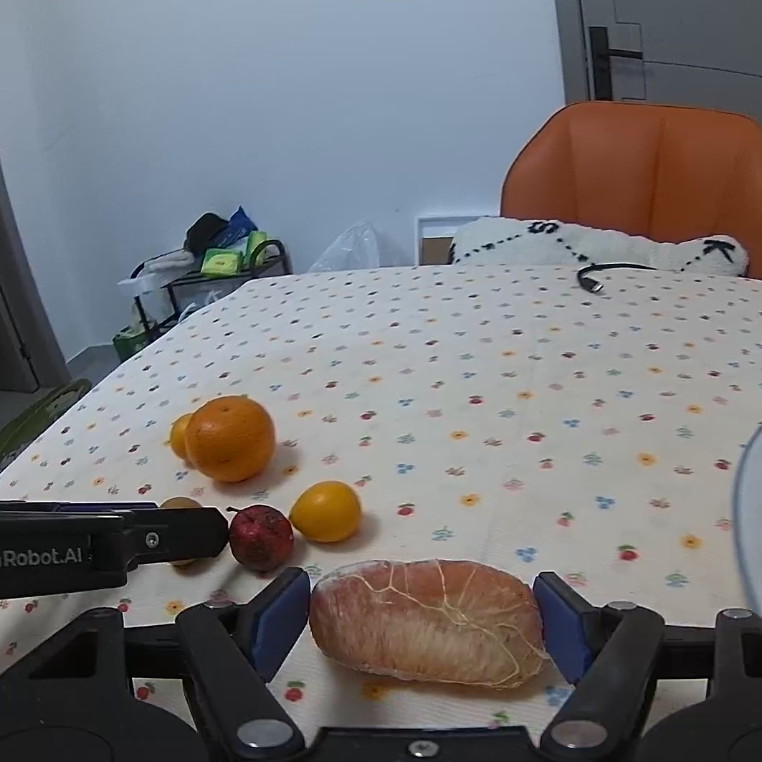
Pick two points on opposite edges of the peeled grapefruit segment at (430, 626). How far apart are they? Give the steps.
Real size ≈ 3.3 cm
Edges: (426, 684), (435, 559)
Size in pixels = √((435 - 426)² + (684 - 559)²) = 125 px
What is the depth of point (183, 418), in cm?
26.1
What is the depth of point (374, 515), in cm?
21.8
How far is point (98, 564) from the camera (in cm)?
12.2
